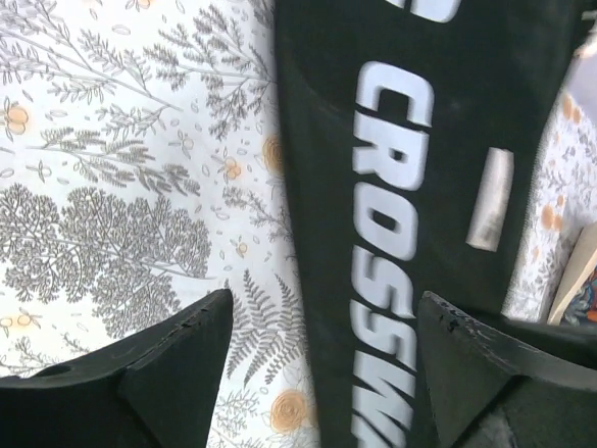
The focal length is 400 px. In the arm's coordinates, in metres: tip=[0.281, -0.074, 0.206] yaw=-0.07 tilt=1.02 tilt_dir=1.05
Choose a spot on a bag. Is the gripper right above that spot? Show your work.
Bag: pixel (415, 106)
Spot straight below the gripper: (176, 273)
Gap right in the picture ≈ 0.104 m
Gap up in the picture ≈ 0.112 m
Picture right, in the arm's axes = (cos(yaw), sin(yaw)) = (cos(-0.07), sin(-0.07)) = (0.998, -0.070)
Picture up, in the arm's axes = (-sin(yaw), cos(yaw)) = (0.070, 0.998)
Move = gap right * picture right + gap up * picture up = 0.104 * (0.998, -0.070) + 0.112 * (0.070, 0.998) = (0.112, 0.104) m
Target = tip + move = (0.281, -0.074) + (0.112, 0.104) = (0.393, 0.030) m
Distance to move = sqrt(0.112^2 + 0.104^2) = 0.153 m
Lined up (within 0.02 m)? 0.153 >= 0.02, so no
